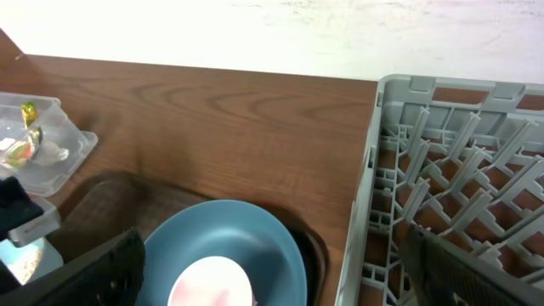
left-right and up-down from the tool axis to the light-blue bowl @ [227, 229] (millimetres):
left 55, down 165
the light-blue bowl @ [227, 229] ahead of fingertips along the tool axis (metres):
0.208
